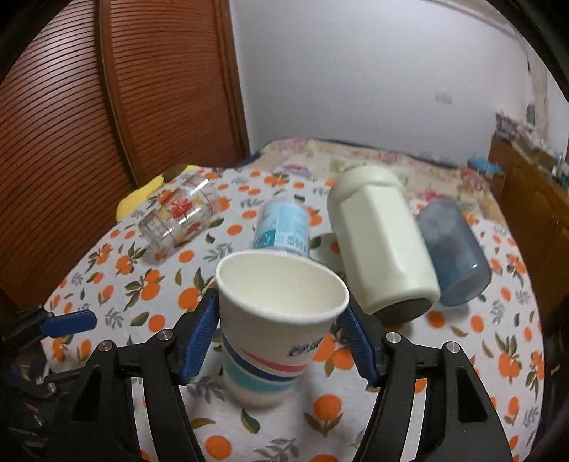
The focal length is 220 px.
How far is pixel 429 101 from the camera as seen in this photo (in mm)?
1287

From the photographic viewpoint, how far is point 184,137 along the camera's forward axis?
860 millimetres

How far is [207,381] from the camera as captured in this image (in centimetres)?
14.1

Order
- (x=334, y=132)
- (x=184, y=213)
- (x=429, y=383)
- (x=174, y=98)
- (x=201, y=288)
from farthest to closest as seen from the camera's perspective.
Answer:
(x=334, y=132) > (x=174, y=98) > (x=184, y=213) > (x=201, y=288) > (x=429, y=383)

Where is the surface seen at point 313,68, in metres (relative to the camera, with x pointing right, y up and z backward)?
(0.310, 1.504, -1.528)

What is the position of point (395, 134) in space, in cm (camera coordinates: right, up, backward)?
(106.6, 92.6, -163.4)

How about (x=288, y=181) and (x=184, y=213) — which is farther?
(x=288, y=181)

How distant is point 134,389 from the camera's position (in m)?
0.127

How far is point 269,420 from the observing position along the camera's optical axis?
117 millimetres

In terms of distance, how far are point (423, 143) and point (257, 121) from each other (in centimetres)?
168.8

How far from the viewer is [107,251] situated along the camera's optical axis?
0.271m

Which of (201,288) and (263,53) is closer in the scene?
(201,288)

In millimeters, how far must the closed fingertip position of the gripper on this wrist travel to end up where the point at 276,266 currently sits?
18

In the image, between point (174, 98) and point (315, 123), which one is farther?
point (315, 123)

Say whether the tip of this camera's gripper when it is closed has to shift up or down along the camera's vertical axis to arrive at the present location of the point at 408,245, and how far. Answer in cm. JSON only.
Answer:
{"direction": "up", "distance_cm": 2.9}

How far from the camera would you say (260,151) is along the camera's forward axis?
1.200 m

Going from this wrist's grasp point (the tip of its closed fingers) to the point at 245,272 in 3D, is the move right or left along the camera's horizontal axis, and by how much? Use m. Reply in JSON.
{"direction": "left", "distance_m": 0.020}

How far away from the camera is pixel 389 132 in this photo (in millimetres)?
1649

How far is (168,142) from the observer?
2.590 feet

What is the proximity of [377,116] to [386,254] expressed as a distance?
199.9 cm

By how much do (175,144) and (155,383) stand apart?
98.7 centimetres

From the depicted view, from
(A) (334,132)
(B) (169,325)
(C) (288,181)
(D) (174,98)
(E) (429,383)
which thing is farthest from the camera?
(A) (334,132)

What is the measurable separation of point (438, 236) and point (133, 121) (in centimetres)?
92.1

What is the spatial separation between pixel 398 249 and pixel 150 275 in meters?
0.259

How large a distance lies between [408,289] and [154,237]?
0.257 m

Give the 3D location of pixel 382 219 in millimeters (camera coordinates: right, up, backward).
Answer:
(81, 13, -157)

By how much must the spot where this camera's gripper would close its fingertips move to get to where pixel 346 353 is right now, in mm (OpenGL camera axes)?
(54, -59, -23)
